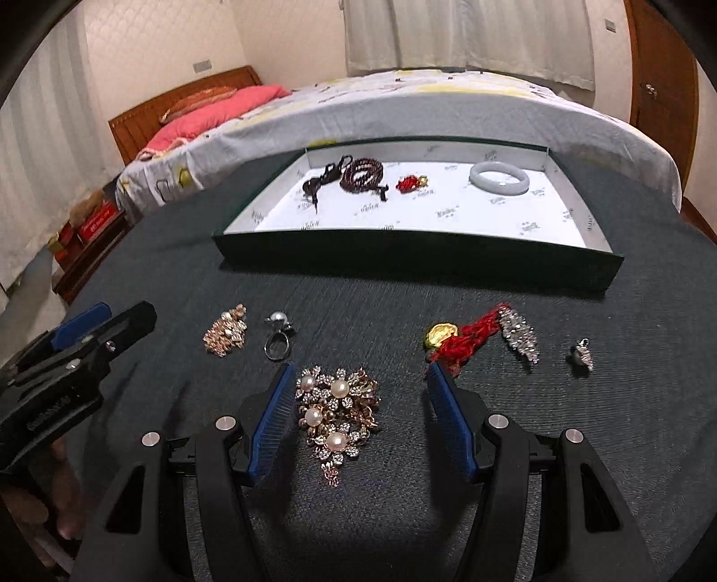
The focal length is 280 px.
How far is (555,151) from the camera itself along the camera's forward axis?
35.1 cm

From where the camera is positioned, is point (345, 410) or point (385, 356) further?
point (385, 356)

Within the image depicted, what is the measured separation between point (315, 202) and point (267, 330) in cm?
16.1

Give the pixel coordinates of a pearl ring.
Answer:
(278, 334)

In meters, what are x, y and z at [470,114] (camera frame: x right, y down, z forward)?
(0.200, -0.342, 0.392)

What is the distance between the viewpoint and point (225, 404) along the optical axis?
0.144 meters

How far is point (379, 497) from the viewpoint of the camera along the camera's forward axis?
0.329 feet

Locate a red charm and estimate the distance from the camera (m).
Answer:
(409, 184), 0.258 m

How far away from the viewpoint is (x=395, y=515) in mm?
93

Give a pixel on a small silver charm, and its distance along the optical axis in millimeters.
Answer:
(581, 354), 112 millimeters

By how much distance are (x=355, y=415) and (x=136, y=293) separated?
305 millimetres

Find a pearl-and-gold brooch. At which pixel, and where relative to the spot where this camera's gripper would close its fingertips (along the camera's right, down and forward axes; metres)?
[339,414], offset (-0.012, 0.019, -0.003)

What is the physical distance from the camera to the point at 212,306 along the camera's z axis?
20.3 cm

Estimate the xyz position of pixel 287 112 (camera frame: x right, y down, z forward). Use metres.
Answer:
(-0.184, -0.463, 0.544)

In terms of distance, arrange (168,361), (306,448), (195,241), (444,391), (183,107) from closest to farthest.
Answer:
(444,391) → (306,448) → (168,361) → (195,241) → (183,107)

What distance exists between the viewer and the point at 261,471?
2.46 inches

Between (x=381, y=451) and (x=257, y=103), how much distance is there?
5.295ft

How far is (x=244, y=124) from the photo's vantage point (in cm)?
59.6

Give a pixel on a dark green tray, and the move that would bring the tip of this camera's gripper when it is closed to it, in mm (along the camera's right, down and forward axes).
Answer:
(416, 258), offset (34, -64, 45)

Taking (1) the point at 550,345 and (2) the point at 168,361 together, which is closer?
(1) the point at 550,345

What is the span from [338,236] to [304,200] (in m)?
0.141

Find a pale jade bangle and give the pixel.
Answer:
(499, 179)

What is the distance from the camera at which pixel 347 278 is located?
194 millimetres
